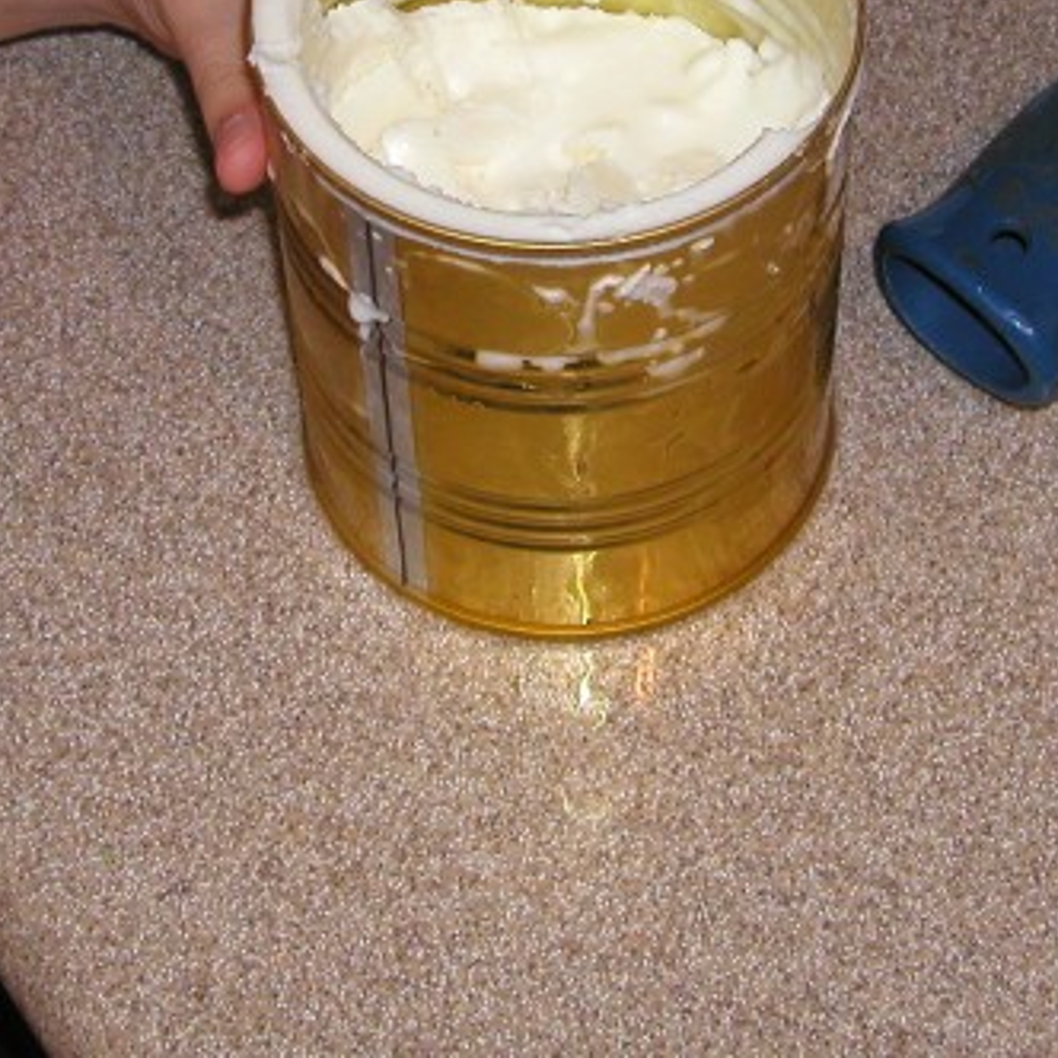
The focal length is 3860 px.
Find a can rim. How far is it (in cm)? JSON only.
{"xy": [524, 224], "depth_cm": 77.1}
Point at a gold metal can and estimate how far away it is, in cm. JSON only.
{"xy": [587, 320], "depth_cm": 79.2}
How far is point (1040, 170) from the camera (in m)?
0.903
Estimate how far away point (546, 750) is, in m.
0.872
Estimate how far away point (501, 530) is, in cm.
86.4
